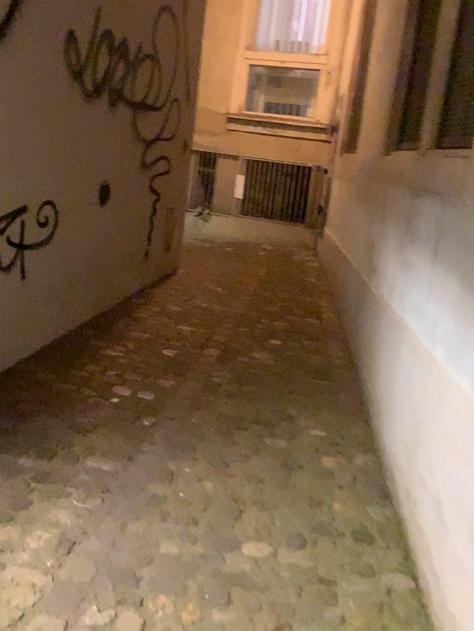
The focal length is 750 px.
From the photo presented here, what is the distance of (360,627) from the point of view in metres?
1.91

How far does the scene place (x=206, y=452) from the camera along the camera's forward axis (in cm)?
271

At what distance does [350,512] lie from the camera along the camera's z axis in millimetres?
2429

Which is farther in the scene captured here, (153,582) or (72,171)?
(72,171)

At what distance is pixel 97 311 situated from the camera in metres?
3.98

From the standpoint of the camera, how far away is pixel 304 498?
248 cm

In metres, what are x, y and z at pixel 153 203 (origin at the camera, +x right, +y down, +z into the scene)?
(-0.51, -0.69, 4.57)

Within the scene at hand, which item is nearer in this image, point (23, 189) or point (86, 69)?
point (23, 189)

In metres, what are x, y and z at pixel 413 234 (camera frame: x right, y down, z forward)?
(0.68, -0.31, 2.84)

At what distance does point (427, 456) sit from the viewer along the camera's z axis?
7.26 ft

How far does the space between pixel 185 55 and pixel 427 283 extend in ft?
8.70

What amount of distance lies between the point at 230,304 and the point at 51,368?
1.53m

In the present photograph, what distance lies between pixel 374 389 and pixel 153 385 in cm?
95

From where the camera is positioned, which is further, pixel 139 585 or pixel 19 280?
pixel 19 280

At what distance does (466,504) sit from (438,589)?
1.04 feet

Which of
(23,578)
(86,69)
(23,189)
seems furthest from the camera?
(86,69)

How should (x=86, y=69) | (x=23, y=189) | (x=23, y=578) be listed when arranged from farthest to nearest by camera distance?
1. (x=86, y=69)
2. (x=23, y=189)
3. (x=23, y=578)

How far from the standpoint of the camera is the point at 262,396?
3.29 metres

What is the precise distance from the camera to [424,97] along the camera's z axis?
10.5ft

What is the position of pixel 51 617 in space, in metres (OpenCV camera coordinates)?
(-0.44, 0.72, 1.83)

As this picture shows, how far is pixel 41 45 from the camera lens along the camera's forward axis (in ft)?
9.59

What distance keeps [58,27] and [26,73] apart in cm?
30

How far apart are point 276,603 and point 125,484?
0.69 metres
